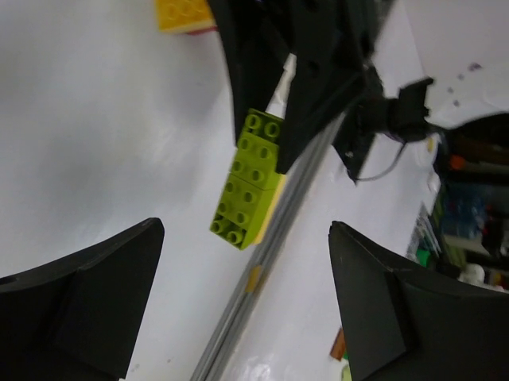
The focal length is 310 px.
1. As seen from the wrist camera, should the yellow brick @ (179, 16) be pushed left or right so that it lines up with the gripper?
Right
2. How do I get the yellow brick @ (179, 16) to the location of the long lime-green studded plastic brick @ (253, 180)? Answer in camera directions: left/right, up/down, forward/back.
Right by 6.9 cm, down by 15.5 cm and back by 7.4 cm
